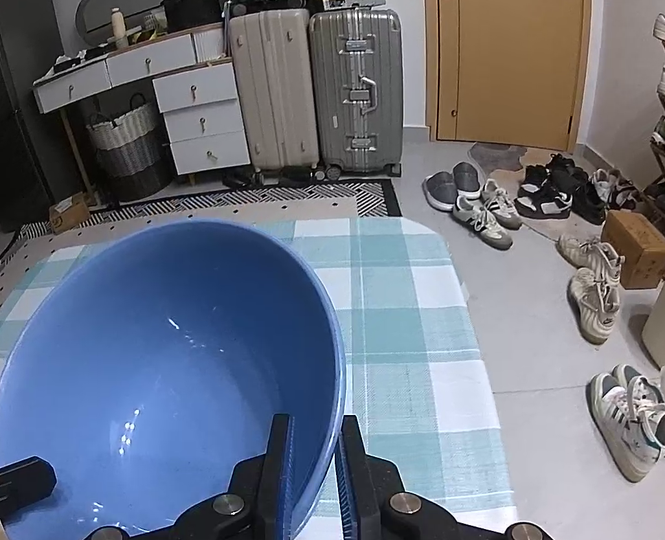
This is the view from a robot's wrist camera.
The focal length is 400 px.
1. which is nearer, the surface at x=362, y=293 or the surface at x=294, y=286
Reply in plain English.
The surface at x=294, y=286, by the look of it.
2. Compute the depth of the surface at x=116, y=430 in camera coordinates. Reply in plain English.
The surface at x=116, y=430 sits about 0.164 m away.
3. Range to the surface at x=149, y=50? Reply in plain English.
Somewhere near 1.322 m.
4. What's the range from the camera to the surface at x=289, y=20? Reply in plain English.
Its depth is about 1.285 m.
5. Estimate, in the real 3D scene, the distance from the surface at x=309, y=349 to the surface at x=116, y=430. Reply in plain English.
I'd say 0.111 m.
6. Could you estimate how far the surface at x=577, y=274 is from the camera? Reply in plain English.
Roughly 1.075 m from the viewpoint.
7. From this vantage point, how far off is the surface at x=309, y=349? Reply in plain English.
The surface at x=309, y=349 sits about 0.145 m away.
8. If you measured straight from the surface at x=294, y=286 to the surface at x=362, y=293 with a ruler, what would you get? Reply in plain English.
About 0.298 m.
